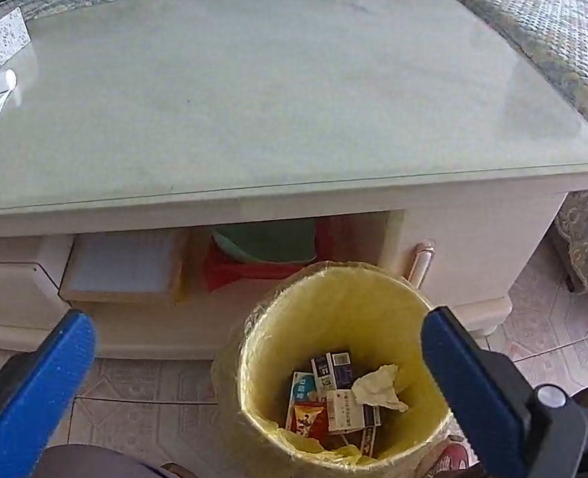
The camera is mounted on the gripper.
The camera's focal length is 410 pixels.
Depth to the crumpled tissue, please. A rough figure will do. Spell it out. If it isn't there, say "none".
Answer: Five hundred fifty-three millimetres.
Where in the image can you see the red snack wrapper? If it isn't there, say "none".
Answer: (306, 418)
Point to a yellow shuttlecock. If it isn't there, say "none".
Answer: none
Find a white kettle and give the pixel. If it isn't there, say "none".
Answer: none
